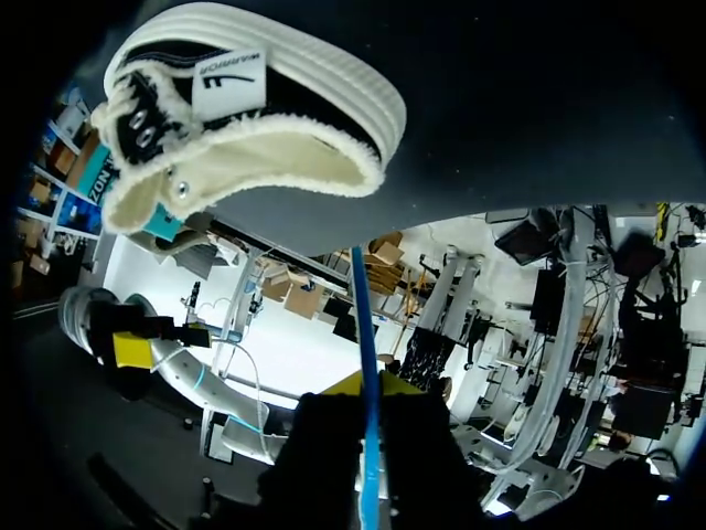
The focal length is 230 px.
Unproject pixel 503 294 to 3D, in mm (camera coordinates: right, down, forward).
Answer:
(1694, 146, 2544)

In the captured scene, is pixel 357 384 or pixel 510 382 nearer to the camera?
pixel 357 384

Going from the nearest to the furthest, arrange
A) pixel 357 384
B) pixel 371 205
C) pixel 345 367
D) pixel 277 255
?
1. pixel 357 384
2. pixel 371 205
3. pixel 277 255
4. pixel 345 367

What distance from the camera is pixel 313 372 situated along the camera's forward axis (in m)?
3.353

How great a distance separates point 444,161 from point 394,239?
1.947 m

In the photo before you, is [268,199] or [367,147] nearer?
[367,147]

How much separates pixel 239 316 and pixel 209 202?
1.764 meters

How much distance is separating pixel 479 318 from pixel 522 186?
3909mm

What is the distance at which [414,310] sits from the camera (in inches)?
122.38

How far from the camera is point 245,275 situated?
1.260m

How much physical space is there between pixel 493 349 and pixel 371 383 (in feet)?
15.424

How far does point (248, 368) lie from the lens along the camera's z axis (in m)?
2.838

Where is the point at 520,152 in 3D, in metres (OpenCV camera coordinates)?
(0.087, -0.074, 0.096)

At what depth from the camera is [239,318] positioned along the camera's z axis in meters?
1.614

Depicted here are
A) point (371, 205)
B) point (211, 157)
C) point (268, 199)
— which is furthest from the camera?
point (268, 199)

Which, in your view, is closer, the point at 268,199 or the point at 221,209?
the point at 268,199

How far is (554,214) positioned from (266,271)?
5.698ft

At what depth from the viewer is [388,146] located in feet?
0.358

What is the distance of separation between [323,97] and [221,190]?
0.093m

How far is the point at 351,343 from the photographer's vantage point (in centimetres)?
357.4

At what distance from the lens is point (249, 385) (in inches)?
110.51

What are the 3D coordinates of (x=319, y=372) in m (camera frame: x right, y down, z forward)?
(-0.760, 1.409, 3.387)

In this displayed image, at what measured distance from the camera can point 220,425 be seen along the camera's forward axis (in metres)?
1.278
